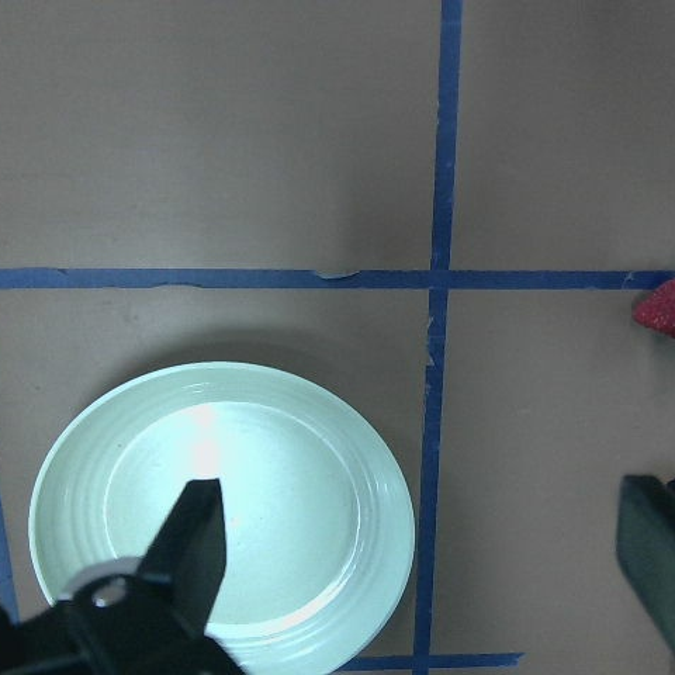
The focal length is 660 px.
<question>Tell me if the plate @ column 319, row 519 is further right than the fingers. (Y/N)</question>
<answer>N</answer>
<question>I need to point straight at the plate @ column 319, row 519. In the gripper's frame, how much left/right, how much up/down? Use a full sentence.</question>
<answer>The alignment correction needed for the plate @ column 319, row 519 in gripper coordinates is 45 millimetres left and 103 millimetres down.</answer>
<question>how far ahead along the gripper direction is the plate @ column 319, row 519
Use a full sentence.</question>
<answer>The along-axis distance from the fingertips to the plate @ column 319, row 519 works out to 185 millimetres.</answer>
